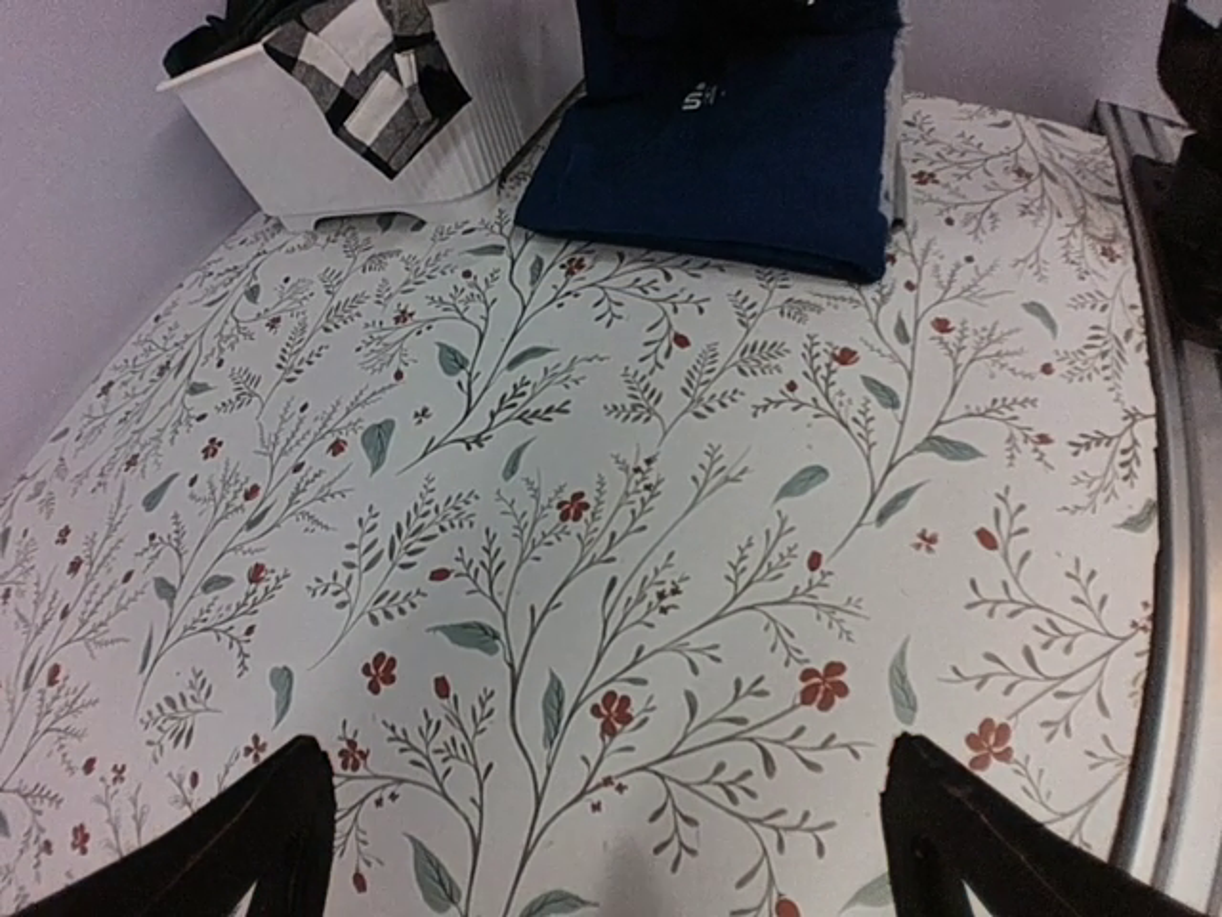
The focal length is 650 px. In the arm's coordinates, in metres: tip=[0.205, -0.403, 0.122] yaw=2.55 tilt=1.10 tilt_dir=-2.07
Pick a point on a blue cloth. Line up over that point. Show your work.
Blue cloth: pixel (757, 167)
Where the gripper would land: (674, 828)
Error right in the image: about 0.069 m
Error up in the image: about 0.306 m
Image right, in the arm's axes = (cos(yaw), sin(yaw)) = (cos(2.55), sin(2.55)) = (-0.830, 0.558)
Image up, in the arm's axes = (-sin(yaw), cos(yaw)) = (-0.558, -0.830)
Move = error right * image right + error up * image up = 0.069 * (-0.830, 0.558) + 0.306 * (-0.558, -0.830) = (-0.228, -0.215) m
Target = tip + move = (0.205, -0.403) + (-0.228, -0.215) = (-0.023, -0.618) m
Length of the move = sqrt((-0.228)^2 + (-0.215)^2) = 0.313 m
Lined up before moving (within 0.02 m)? 0.313 >= 0.02, so no
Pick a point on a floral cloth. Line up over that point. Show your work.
Floral cloth: pixel (608, 545)
Where the gripper would land: (674, 828)
Error right in the image: about -0.021 m
Error up in the image: about 0.109 m
Image right, in the arm's axes = (cos(yaw), sin(yaw)) = (cos(2.55), sin(2.55)) = (-0.830, 0.558)
Image up, in the arm's axes = (-sin(yaw), cos(yaw)) = (-0.558, -0.830)
Move = error right * image right + error up * image up = -0.021 * (-0.830, 0.558) + 0.109 * (-0.558, -0.830) = (-0.043, -0.102) m
Target = tip + move = (0.205, -0.403) + (-0.043, -0.102) = (0.162, -0.505) m
Length of the move = sqrt((-0.043)^2 + (-0.102)^2) = 0.111 m
Lined up before moving (within 0.02 m)? 0.111 >= 0.02, so no
